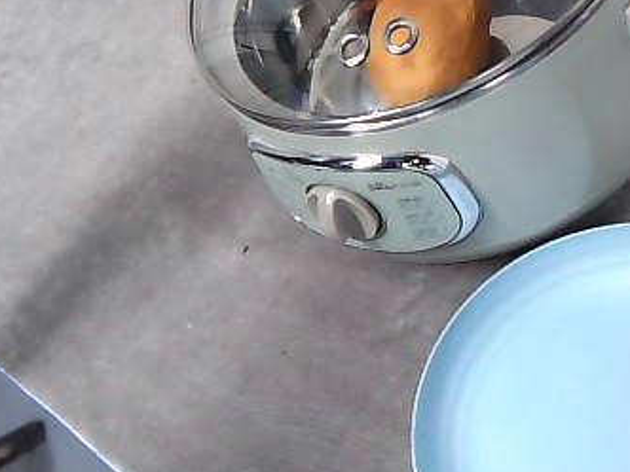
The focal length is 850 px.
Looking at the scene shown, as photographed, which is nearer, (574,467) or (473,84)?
(473,84)

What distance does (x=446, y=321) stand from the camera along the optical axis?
457 mm

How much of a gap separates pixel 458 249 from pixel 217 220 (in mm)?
201

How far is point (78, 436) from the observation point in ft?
1.740

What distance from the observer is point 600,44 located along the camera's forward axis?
357mm

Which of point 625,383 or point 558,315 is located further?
point 558,315

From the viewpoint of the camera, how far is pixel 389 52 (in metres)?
0.435

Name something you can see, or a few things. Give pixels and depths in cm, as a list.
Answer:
- potato (429,23): 43.0 cm

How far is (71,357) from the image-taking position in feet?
1.868

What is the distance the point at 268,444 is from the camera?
1.533 feet

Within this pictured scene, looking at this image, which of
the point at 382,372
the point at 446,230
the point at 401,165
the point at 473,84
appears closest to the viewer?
the point at 473,84

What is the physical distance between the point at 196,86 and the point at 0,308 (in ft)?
0.710

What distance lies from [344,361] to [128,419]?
0.144 m

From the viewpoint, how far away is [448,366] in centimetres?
42.5

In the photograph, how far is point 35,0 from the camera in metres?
0.832

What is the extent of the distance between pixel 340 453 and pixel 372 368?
49 millimetres

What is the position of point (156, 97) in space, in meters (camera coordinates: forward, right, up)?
(0.674, -0.122, 0.107)

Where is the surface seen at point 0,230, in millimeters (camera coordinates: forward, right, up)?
(672, -240, 4)
